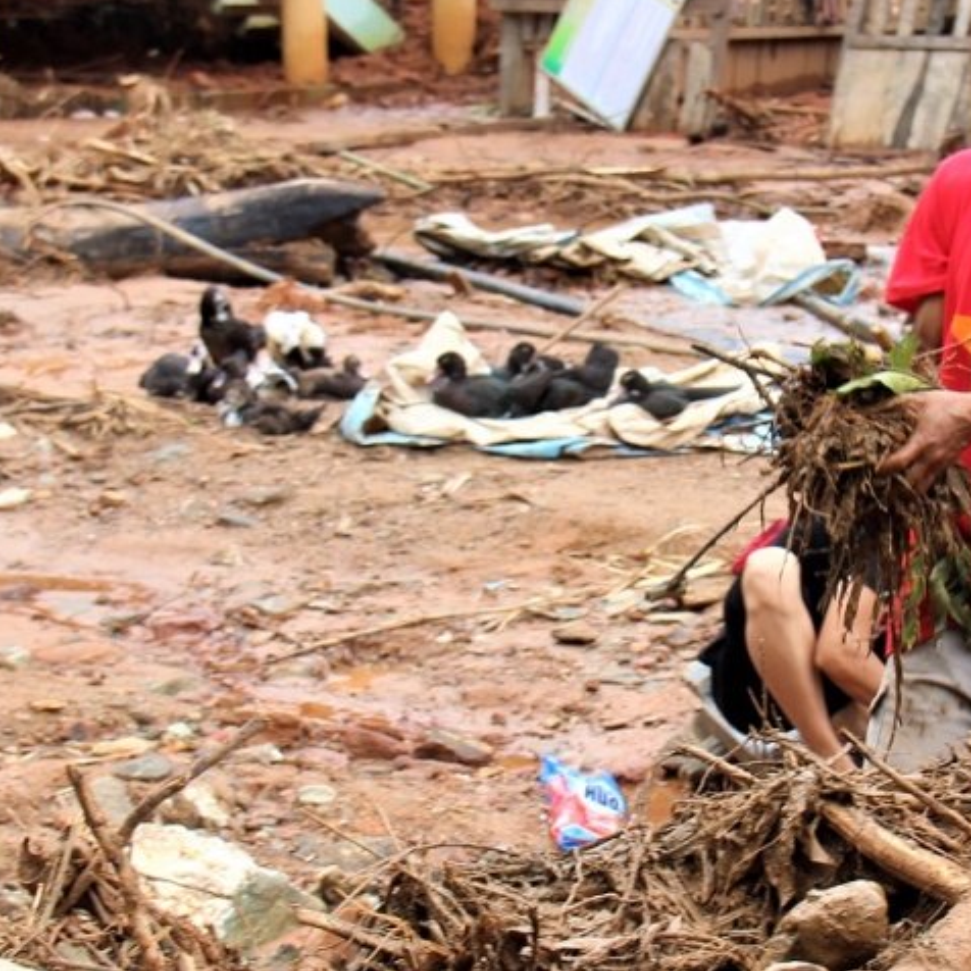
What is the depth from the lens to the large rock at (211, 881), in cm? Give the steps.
Edge pixels: (134, 834), (298, 929)
Physical span across the line of sight ≈ 32.4 cm
Apparent span = √((298 − 134)² + (929 − 834)²) = 190 px
Focal length ≈ 2340 px
Distance from the camera = focal length × physical span ÷ apparent span = 2340 × 32.4 ÷ 190 = 399.0 cm
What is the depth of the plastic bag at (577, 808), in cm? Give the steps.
Edge pixels: (559, 756), (559, 848)
Physical span across the line of sight ≈ 19.3 cm
Apparent span = 848 − 756 = 92 px
Distance from the camera = focal length × physical span ÷ apparent span = 2340 × 19.3 ÷ 92 = 490.9 cm
